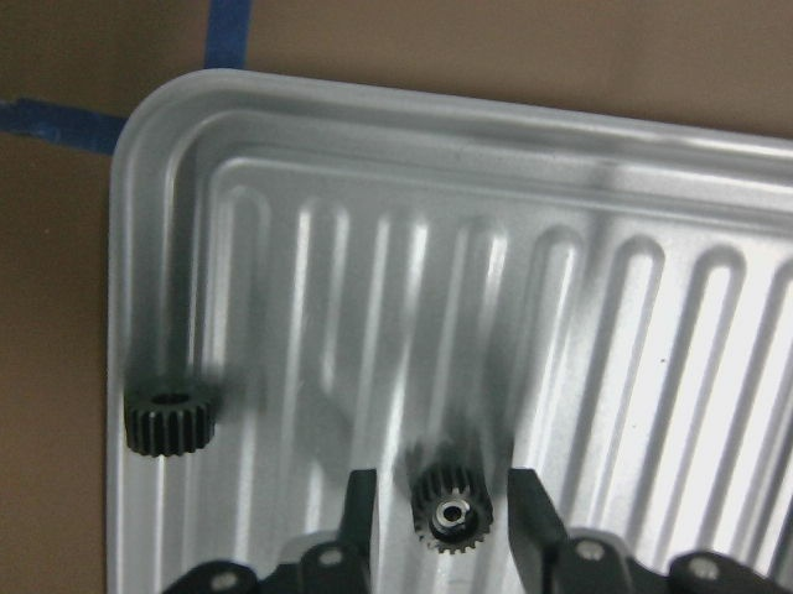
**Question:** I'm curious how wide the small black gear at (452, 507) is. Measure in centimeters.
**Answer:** Somewhere near 2.2 cm.

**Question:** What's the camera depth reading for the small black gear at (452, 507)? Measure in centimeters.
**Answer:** Close to 15.8 cm.

